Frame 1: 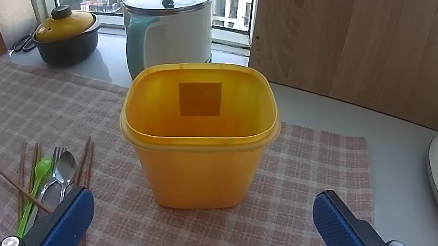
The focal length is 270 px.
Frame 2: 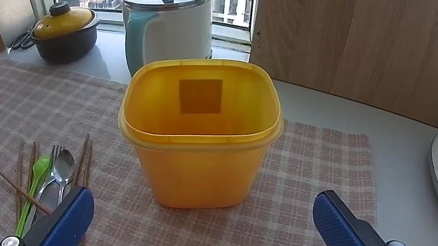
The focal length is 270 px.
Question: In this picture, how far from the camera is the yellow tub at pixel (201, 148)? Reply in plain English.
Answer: That's 0.205 m.

